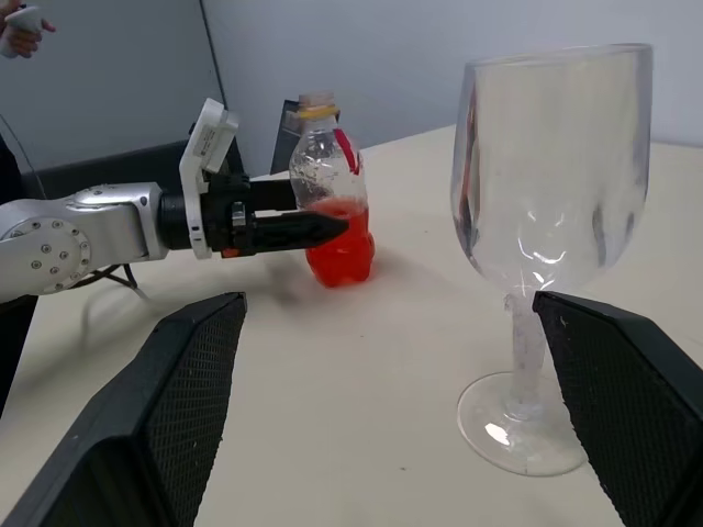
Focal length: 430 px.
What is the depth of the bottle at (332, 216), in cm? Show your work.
Real span ≈ 15.3 cm
Edges: (315, 94), (342, 285)
Span in pixels = √((342 − 315)² + (285 − 94)²) = 193 px
Distance from the camera = focal length × real span ÷ span in pixels = 430 × 15.3 ÷ 193 = 34.1 cm
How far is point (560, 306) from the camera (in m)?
0.09
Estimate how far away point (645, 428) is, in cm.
6.6
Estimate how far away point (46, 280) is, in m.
0.28
